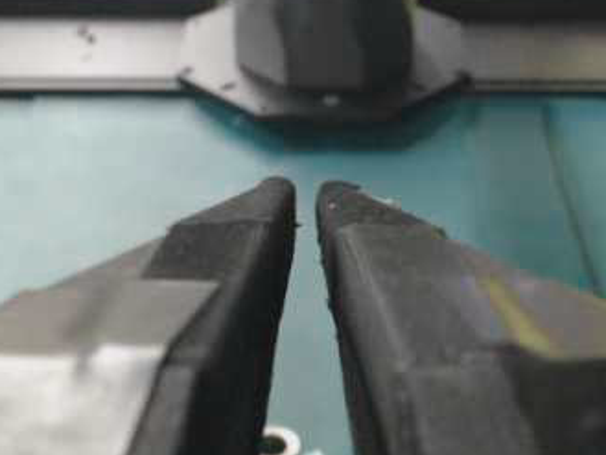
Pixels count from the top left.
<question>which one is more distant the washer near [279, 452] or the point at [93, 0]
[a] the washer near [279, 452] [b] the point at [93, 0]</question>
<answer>b</answer>
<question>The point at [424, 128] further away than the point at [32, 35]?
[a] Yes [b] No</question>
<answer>b</answer>
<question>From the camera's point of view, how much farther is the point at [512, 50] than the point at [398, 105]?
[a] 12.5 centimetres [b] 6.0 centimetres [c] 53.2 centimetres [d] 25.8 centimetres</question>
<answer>a</answer>
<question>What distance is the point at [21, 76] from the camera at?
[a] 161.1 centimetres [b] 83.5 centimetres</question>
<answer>b</answer>
